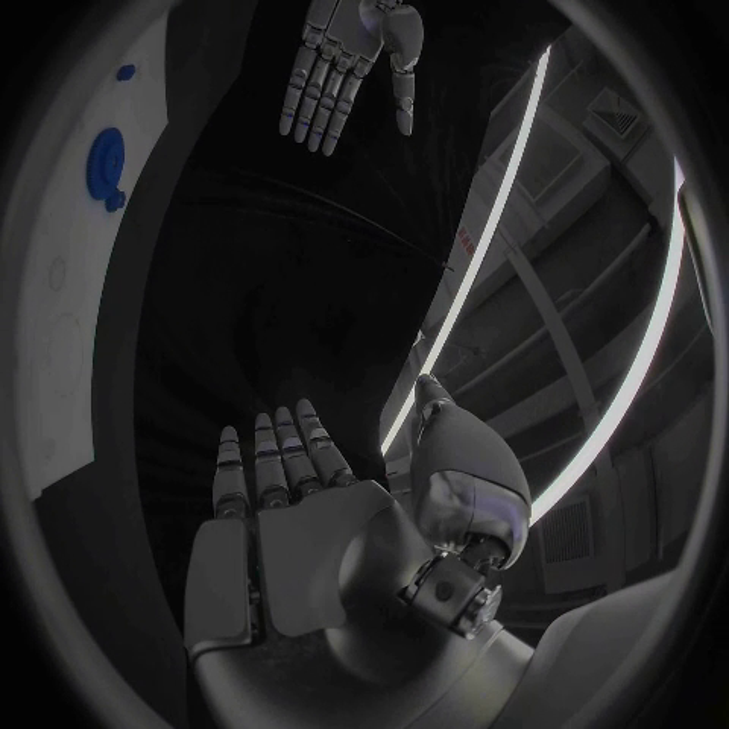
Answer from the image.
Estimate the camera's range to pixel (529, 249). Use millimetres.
1550
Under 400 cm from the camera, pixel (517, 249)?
Yep.
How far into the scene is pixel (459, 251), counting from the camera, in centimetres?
267.5
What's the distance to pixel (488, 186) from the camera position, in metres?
1.969
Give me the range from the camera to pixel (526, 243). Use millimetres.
1549
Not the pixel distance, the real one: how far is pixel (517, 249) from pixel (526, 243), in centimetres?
16.3
